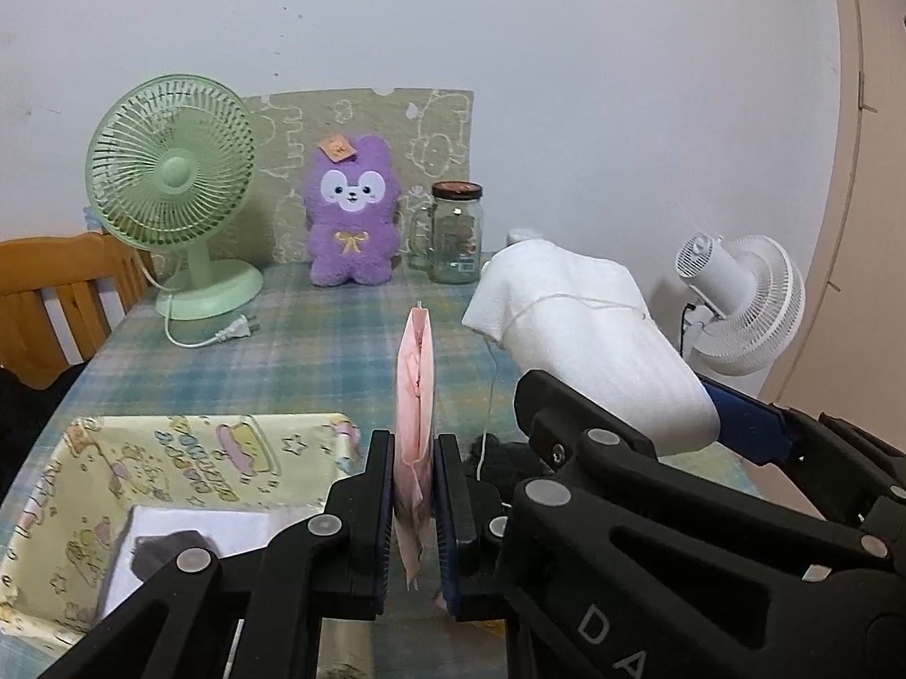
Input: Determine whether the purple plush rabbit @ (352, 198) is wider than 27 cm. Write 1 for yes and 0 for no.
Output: 0
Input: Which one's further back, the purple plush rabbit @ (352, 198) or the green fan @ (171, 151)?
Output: The purple plush rabbit.
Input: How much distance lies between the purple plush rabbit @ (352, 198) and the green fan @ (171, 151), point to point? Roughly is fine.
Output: Approximately 26 cm.
